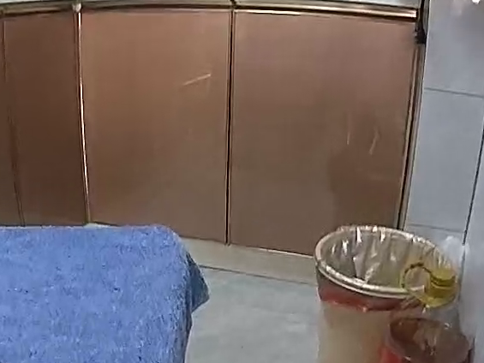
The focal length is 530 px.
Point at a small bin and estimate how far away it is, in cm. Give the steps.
Location: (361, 263)
Edges: (318, 359), (402, 230)
Span in the image = sqrt((402 - 318)^2 + (359 - 230)^2) = 154 px
True span: about 33.2 cm
Distance from the camera = focal length * true span / span in the image = 530 * 33.2 / 154 = 114.3 cm
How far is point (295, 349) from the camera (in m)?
1.187
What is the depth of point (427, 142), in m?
1.044
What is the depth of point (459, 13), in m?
0.911
